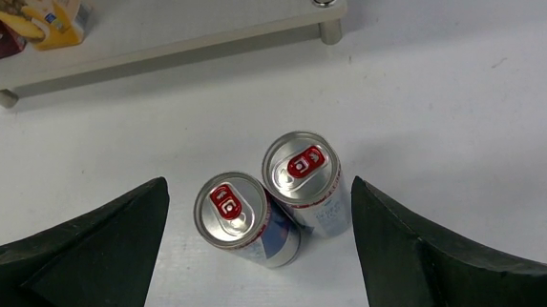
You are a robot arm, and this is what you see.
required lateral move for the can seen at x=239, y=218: left
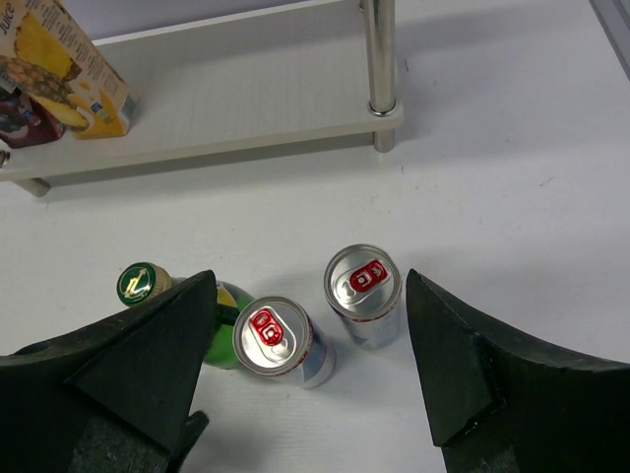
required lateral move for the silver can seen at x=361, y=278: right
